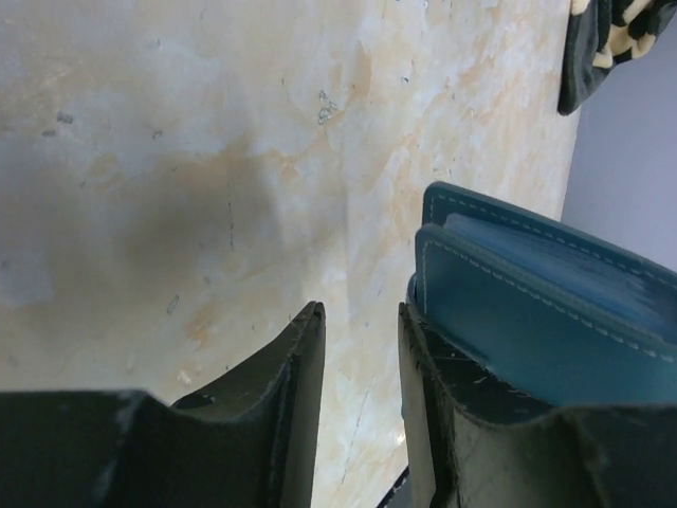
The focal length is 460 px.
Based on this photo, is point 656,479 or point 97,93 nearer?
point 656,479

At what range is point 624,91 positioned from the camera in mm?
537

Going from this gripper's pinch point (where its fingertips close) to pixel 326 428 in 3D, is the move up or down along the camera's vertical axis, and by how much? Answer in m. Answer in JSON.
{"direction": "down", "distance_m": 0.068}

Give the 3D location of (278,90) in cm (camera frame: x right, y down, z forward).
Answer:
(-1.9, -5.3, 14.9)

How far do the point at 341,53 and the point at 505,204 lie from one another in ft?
0.289

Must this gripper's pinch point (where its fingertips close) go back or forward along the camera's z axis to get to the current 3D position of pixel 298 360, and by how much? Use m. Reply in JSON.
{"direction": "back", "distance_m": 0.052}

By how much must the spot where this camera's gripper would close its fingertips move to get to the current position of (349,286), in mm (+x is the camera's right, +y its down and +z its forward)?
(-2, -4, 65)

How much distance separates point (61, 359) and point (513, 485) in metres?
0.112

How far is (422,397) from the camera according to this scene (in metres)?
0.091

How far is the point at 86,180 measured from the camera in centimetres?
11.0

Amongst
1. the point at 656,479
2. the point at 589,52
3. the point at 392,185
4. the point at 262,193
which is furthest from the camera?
the point at 589,52

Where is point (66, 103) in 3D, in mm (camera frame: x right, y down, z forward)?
(-60, -33, 103)

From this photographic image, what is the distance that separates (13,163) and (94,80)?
2.5 centimetres

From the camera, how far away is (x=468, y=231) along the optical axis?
4.73 inches

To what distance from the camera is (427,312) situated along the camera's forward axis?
12.8cm

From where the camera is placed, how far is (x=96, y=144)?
0.110m

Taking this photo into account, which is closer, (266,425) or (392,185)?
(266,425)

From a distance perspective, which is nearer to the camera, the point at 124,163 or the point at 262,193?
the point at 124,163

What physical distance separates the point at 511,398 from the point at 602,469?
4.8 centimetres

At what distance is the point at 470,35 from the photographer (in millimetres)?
246

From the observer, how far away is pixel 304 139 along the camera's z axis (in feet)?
0.541

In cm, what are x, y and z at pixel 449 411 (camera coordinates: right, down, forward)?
(1.7, 2.4, 6.9)

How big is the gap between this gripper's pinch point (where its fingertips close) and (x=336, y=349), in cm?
7.5

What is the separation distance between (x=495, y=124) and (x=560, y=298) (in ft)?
0.796

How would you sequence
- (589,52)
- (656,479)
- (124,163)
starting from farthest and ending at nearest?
(589,52) > (124,163) > (656,479)

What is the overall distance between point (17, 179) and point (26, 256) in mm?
17

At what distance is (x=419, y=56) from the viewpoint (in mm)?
211
